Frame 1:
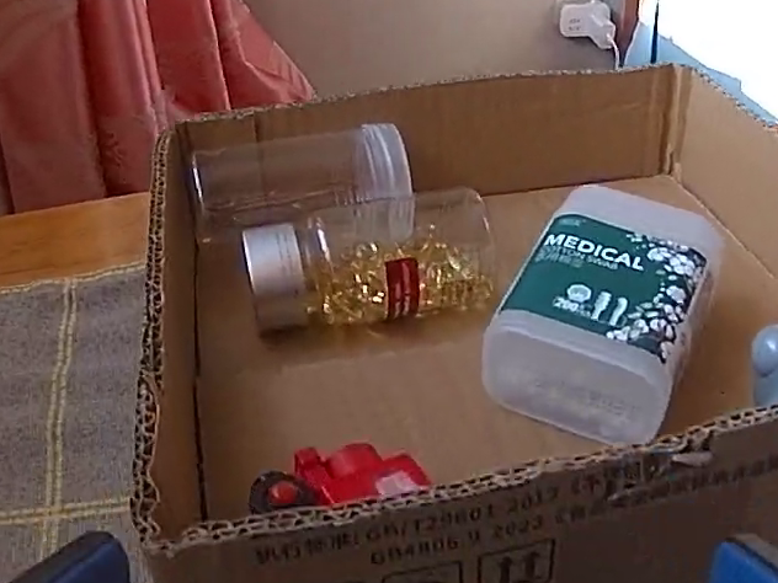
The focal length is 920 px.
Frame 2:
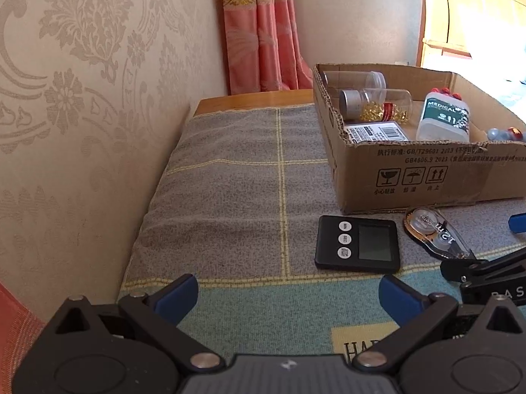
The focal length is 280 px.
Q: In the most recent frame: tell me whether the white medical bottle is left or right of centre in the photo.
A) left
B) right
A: B
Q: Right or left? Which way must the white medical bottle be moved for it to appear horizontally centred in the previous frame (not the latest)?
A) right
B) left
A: B
